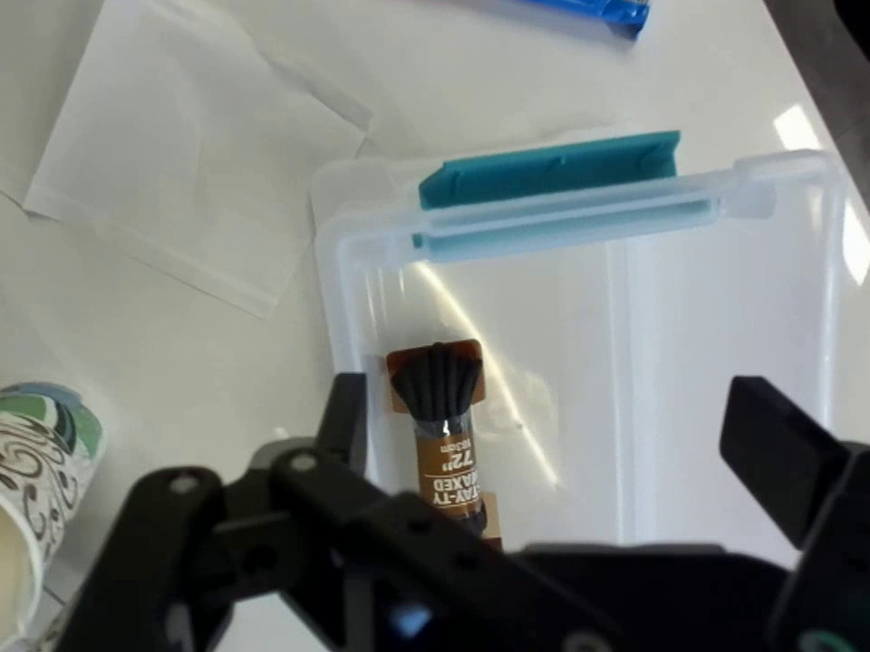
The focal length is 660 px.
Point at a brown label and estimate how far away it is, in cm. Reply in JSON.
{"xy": [447, 460], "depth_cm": 31.9}
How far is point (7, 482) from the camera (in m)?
0.24
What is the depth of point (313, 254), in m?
0.33
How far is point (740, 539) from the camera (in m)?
0.40
